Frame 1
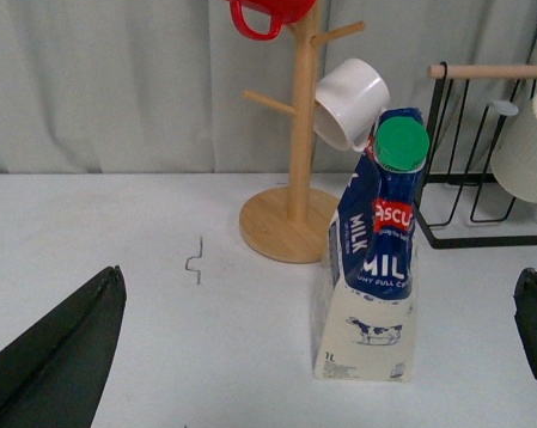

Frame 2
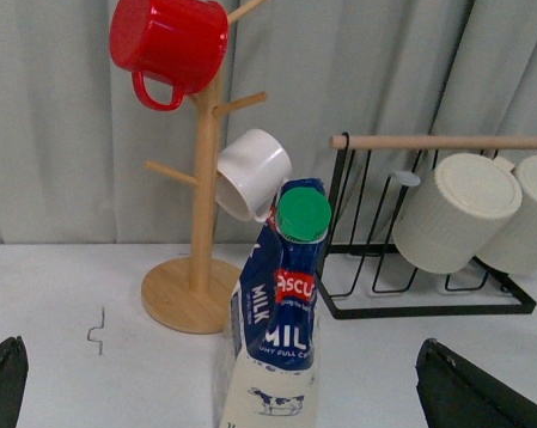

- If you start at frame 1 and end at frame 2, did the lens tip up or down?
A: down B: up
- B
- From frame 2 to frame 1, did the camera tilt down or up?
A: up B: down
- B
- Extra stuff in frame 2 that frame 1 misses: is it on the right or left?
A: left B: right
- B
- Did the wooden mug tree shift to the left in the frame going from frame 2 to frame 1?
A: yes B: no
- B
